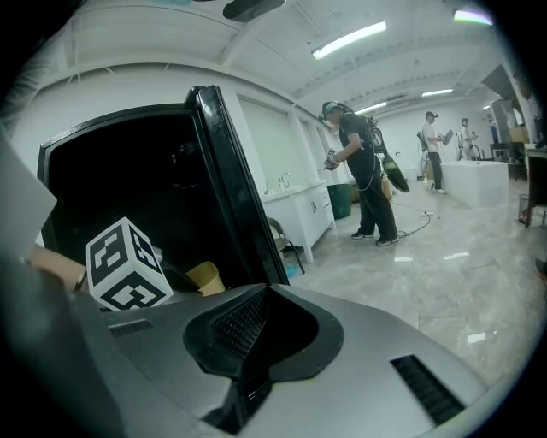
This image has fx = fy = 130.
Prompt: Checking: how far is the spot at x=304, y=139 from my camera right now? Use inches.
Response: Approx. 99in

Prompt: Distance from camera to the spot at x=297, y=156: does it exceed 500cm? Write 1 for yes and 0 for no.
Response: 0

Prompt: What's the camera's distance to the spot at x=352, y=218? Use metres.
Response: Approx. 1.98m

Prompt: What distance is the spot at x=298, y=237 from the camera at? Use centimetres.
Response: Approx. 128cm

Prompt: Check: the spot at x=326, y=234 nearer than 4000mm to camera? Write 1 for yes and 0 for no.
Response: 1

